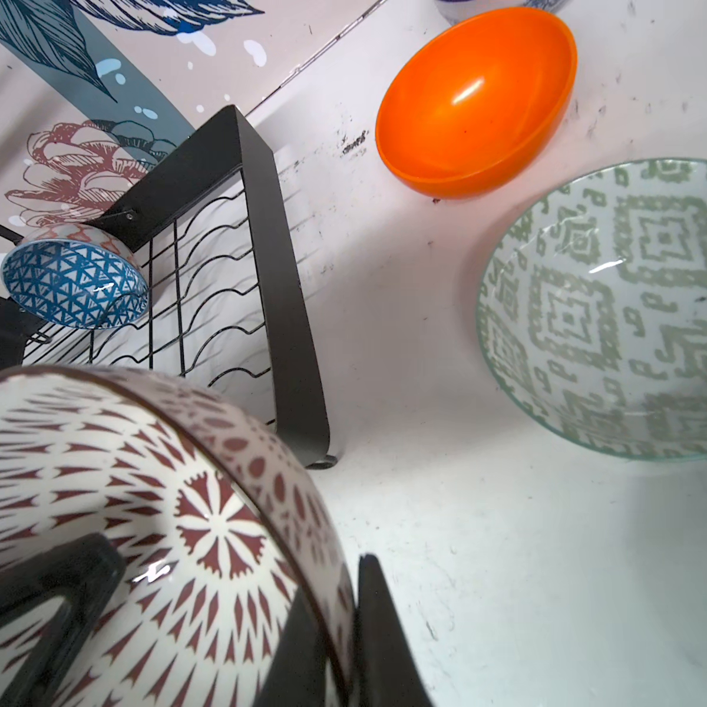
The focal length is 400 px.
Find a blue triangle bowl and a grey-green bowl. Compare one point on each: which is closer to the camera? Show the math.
Blue triangle bowl: at (74, 288), depth ≈ 40.2 cm
Grey-green bowl: at (667, 305), depth ≈ 18.8 cm
Compare the depths: 18.8 < 40.2
Closer to the camera: grey-green bowl
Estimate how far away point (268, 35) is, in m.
0.435
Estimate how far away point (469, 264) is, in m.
0.258
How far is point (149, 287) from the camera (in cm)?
39.1
